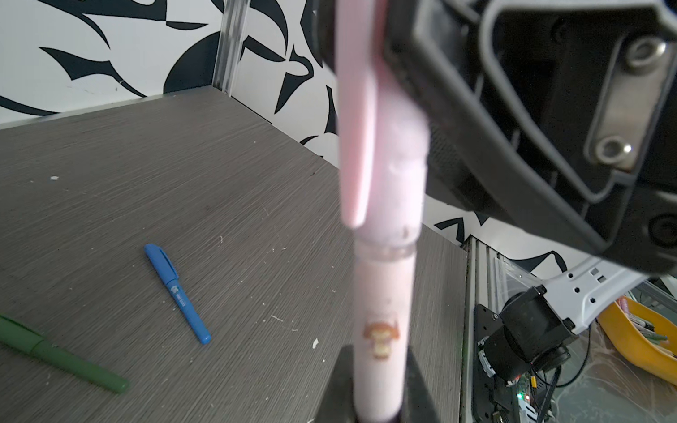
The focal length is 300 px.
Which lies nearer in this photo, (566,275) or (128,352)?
(128,352)

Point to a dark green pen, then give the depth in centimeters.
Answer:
(46, 351), 29.7 centimeters

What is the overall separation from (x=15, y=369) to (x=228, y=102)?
569 millimetres

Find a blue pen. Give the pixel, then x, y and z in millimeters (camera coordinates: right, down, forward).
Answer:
(177, 292), at (-179, 85, 371)

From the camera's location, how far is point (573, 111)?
0.065 metres

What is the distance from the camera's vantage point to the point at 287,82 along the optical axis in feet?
2.429

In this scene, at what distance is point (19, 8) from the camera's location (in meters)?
0.430

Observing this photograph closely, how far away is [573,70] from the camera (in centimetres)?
6.4

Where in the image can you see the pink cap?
(379, 122)

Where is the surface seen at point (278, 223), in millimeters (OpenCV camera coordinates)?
(-95, 16, 521)

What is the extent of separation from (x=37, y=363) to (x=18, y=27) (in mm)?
415

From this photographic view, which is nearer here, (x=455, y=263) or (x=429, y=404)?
(x=429, y=404)

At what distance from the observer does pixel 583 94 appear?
64 millimetres

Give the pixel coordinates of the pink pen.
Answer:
(381, 308)

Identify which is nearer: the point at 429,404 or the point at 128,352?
the point at 429,404

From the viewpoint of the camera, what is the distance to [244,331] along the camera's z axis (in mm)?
377

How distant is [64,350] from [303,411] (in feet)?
0.734

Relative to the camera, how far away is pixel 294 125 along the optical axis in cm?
78.8

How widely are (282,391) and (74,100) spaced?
0.558 metres

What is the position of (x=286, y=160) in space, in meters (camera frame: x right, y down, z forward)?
(-0.106, -0.104, 0.653)

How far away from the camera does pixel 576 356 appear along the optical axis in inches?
21.60
